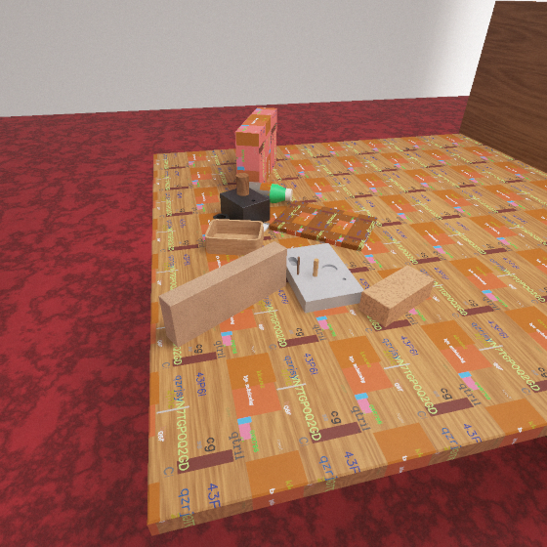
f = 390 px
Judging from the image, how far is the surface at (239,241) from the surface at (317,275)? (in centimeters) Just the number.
17.4
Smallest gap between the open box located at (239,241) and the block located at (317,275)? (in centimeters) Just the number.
4.1
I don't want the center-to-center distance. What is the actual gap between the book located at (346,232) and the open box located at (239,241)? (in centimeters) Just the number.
3.4
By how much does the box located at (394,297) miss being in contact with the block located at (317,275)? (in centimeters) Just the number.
0.8
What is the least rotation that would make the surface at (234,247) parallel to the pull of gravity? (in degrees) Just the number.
0
